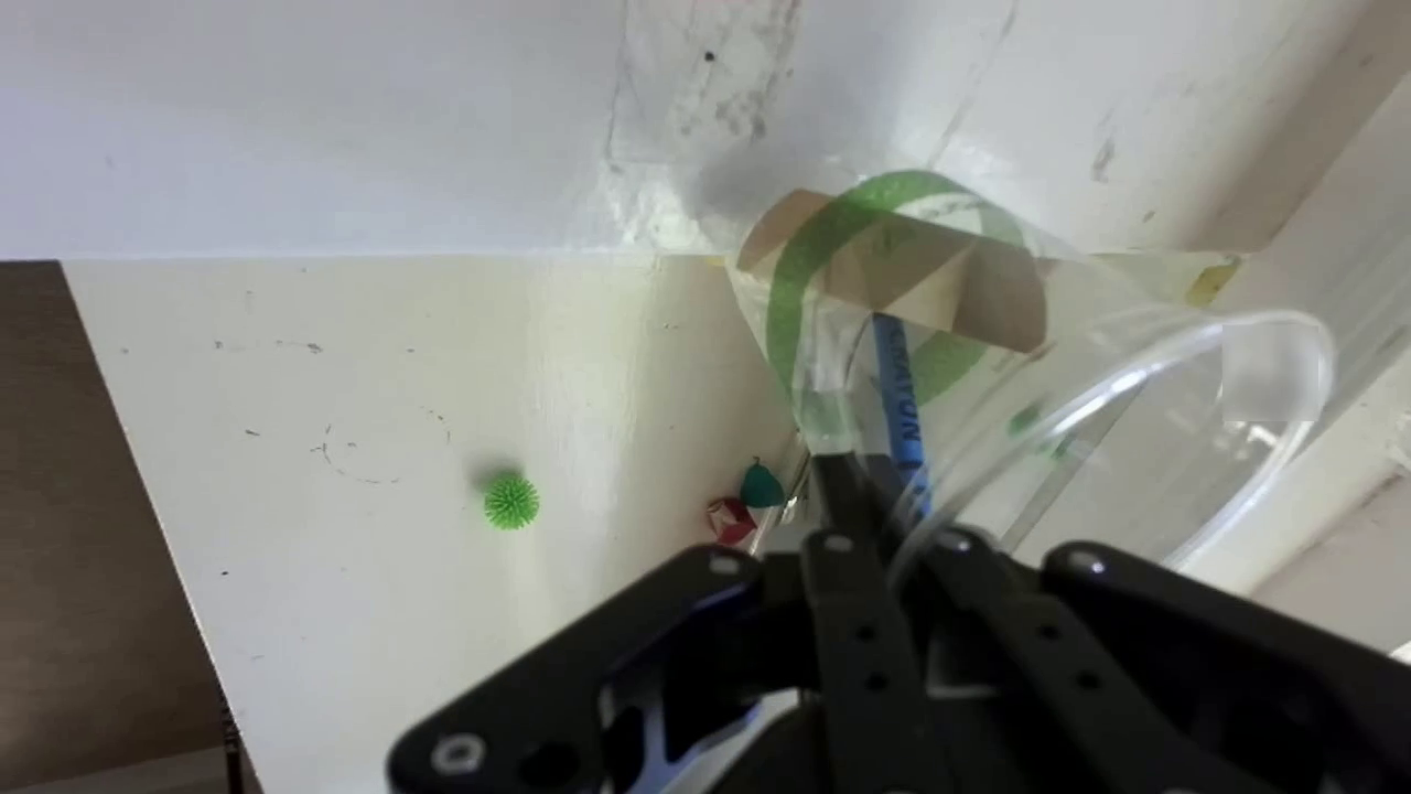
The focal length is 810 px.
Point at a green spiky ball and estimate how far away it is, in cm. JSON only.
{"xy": [512, 497], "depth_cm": 57.0}
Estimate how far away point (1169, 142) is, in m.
0.25
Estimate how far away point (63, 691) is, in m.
1.92
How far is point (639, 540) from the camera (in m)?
0.69
